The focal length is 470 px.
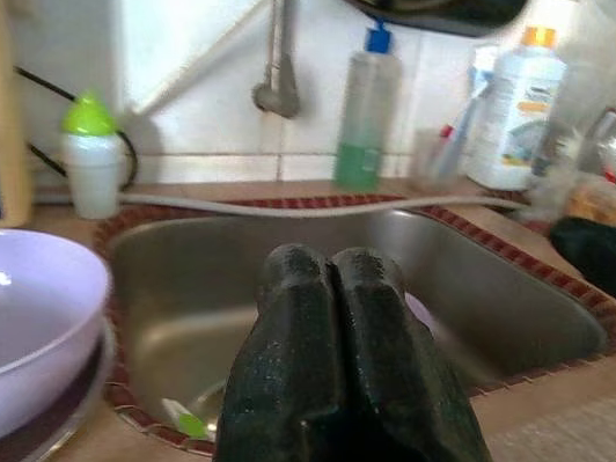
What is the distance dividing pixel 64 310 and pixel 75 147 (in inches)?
8.46

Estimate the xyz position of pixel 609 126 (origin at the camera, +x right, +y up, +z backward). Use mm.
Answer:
(479, 165, -756)

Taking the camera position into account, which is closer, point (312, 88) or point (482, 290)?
point (482, 290)

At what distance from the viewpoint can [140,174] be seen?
0.550 m

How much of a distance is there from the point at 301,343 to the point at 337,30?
23.56 inches

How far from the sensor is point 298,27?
0.570m

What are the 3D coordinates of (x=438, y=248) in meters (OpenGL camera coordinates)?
(0.166, -0.023, -0.602)

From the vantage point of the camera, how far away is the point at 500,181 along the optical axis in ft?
2.352

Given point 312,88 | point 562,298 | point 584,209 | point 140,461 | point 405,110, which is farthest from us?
point 405,110

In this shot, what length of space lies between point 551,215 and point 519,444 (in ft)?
1.338

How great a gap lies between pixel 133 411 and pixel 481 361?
1.366 feet

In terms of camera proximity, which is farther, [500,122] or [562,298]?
[500,122]

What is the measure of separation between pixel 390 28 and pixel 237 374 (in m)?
0.645

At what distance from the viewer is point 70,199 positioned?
467 millimetres

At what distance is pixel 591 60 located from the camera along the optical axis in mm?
751

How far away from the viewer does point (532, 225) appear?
602mm

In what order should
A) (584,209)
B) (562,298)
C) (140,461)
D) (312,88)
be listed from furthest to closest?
(312,88), (584,209), (562,298), (140,461)

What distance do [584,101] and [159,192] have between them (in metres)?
0.686

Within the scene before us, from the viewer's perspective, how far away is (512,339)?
502 mm

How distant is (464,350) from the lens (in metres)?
0.554

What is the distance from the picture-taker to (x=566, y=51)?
72.9cm

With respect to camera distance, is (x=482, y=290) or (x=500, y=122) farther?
(x=500, y=122)

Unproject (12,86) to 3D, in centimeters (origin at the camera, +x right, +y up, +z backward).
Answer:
(-23.0, 11.2, -35.6)
